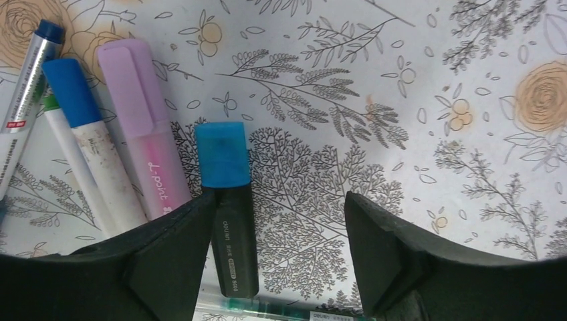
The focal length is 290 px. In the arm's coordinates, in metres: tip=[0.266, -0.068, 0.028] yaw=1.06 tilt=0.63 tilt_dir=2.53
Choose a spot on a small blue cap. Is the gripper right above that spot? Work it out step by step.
Small blue cap: pixel (50, 30)
Going straight down, the gripper lands at: (278, 187)
Offset right in the picture ≈ -0.107 m
Offset up in the picture ≈ 0.082 m
Picture right, in the arm's axes = (cos(yaw), sin(yaw)) = (cos(1.06), sin(1.06)) = (0.489, 0.872)
Picture up, in the arm's axes = (-sin(yaw), cos(yaw)) = (-0.872, 0.489)
Move = offset right · picture right + offset up · picture up = -0.107 · (0.489, 0.872) + 0.082 · (-0.872, 0.489) = (-0.124, -0.053) m
New position = tip + move = (0.266, -0.068) + (-0.124, -0.053) = (0.142, -0.121) m
Distance to move = √((-0.124)² + (-0.053)²) = 0.135 m
Lined up (within 0.02 m)? 0.135 ≥ 0.02, so no
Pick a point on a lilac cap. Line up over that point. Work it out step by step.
Lilac cap: pixel (124, 55)
Going straight down, the gripper lands at: (278, 187)
Offset right in the picture ≈ -0.072 m
Offset up in the picture ≈ 0.071 m
Picture right, in the arm's axes = (cos(yaw), sin(yaw)) = (cos(1.06), sin(1.06)) = (0.489, 0.872)
Picture up, in the arm's axes = (-sin(yaw), cos(yaw)) = (-0.872, 0.489)
Move = offset right · picture right + offset up · picture up = -0.072 · (0.489, 0.872) + 0.071 · (-0.872, 0.489) = (-0.097, -0.028) m
New position = tip + move = (0.266, -0.068) + (-0.097, -0.028) = (0.169, -0.096) m
Distance to move = √((-0.097)² + (-0.028)²) = 0.101 m
Lined up to begin with (within 0.02 m)? 0.101 ≥ 0.02, so no
